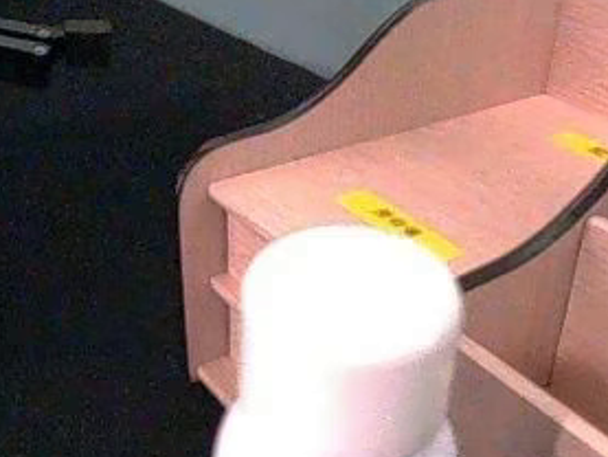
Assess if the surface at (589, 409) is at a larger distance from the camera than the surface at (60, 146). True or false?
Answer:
False.
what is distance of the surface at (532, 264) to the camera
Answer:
About 235mm.
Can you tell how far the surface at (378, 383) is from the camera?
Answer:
About 124mm.
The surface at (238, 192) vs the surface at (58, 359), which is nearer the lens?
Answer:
The surface at (238, 192).
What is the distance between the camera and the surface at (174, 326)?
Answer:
About 367mm.
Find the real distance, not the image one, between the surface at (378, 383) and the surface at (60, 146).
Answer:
About 426mm.
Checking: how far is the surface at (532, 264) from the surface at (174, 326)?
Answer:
About 179mm.
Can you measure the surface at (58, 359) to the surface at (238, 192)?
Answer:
About 112mm.
